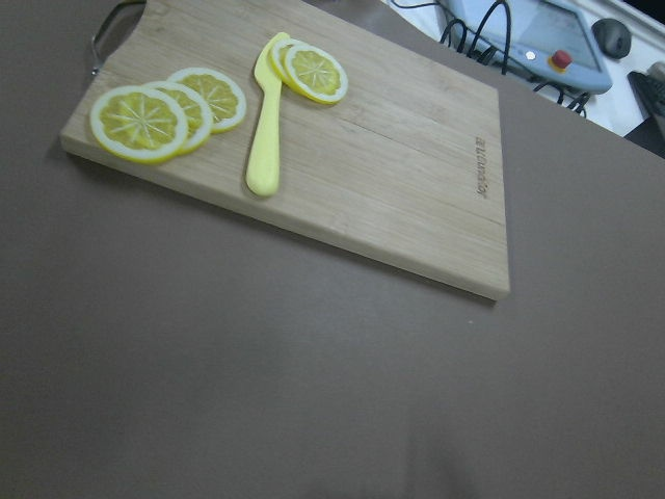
the spot at pixel (x=295, y=192) observed depth: 0.34 metres
Euclidean distance the spot at pixel (x=636, y=349) to the spot at pixel (x=410, y=143): 0.26 metres
the spot at pixel (x=355, y=358)/the spot at pixel (x=519, y=173) farther from lens: the spot at pixel (x=519, y=173)
